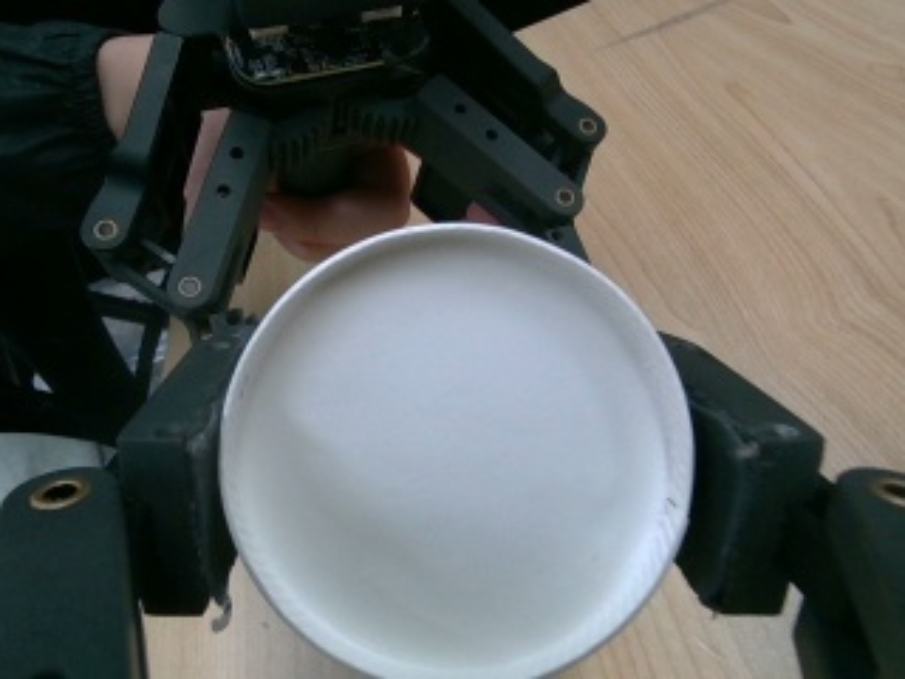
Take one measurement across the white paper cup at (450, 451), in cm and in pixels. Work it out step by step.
Physical size ≈ 5.7 cm
Endpoints: (222, 451), (691, 451)
Size in pixels = 691 - 222 = 469 px
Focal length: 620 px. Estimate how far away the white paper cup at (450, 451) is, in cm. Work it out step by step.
Distance = focal length · physical size / size in pixels = 620 · 5.7 / 469 = 7.5 cm
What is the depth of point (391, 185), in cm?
18.6
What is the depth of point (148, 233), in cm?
13.6
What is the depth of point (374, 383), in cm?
7.9
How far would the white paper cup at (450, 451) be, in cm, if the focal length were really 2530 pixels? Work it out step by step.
Distance = focal length · physical size / size in pixels = 2530 · 5.7 / 469 = 30.7 cm
